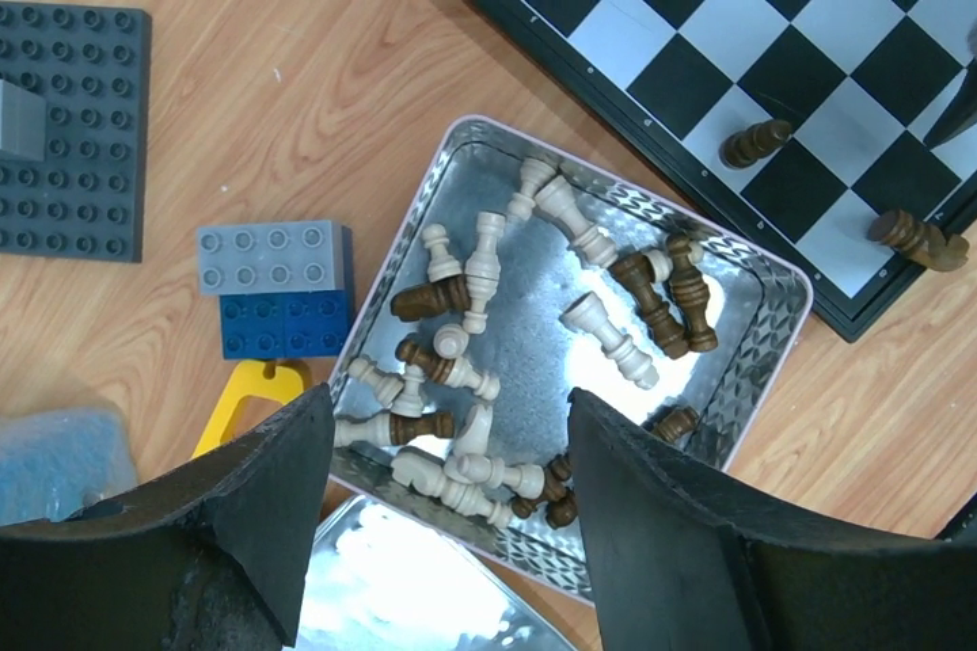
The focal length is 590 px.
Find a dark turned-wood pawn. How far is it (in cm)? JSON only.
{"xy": [630, 270], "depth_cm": 27.5}
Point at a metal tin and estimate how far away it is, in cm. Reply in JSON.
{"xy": [547, 360], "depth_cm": 29.7}
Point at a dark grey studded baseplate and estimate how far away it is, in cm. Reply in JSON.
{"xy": [54, 209], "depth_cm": 30.2}
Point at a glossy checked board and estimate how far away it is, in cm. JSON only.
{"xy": [687, 68], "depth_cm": 26.7}
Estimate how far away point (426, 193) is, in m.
0.277
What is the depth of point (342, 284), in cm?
28.0
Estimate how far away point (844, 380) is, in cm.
29.2
